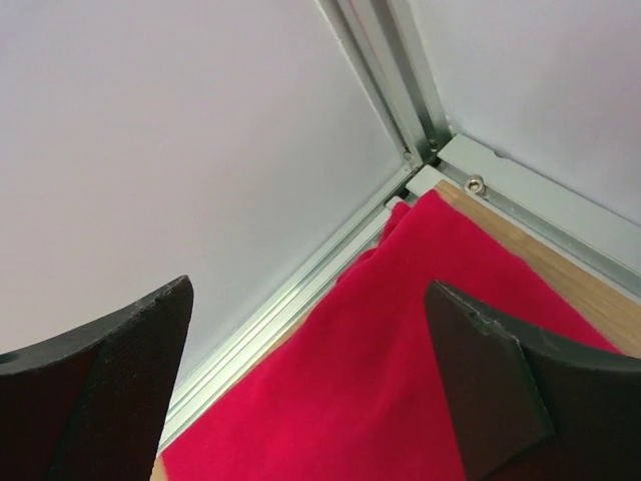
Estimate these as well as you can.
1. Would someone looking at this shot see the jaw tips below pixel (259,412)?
no
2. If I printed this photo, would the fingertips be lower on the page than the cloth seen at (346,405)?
no
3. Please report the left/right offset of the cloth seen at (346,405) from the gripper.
right by 1.5 cm
